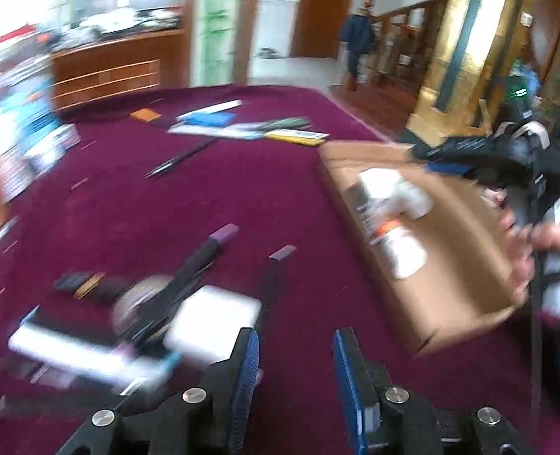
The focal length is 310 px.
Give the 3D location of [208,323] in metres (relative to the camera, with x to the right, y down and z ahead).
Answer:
(-0.052, 0.068, 0.212)

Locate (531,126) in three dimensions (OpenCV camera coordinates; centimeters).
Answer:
(21.1, -9.3, 19.2)

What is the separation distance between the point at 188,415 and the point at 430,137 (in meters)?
2.396

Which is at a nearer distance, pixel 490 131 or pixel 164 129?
pixel 164 129

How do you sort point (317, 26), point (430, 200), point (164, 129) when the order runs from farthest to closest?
point (317, 26), point (164, 129), point (430, 200)

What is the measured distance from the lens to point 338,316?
0.259 metres

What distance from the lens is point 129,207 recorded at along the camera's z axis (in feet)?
1.080

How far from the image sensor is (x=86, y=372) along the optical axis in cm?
17.8

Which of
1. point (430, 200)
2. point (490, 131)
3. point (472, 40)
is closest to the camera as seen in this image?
point (430, 200)

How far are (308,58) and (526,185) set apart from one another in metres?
5.109

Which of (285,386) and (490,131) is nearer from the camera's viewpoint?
(285,386)

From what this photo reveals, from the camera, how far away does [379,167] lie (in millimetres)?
454

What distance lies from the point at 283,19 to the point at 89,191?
477.5cm

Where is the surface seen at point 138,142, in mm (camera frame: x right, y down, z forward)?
(-222, -137, 444)

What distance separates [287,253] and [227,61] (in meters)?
1.274

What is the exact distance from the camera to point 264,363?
0.218 metres

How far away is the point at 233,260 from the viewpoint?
29.2 centimetres

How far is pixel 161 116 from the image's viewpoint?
0.519 m

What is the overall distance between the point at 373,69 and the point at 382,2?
217.0 centimetres

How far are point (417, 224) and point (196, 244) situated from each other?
0.853 ft

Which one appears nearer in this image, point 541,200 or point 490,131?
point 541,200

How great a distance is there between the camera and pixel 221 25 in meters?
1.138

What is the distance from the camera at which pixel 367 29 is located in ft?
8.429
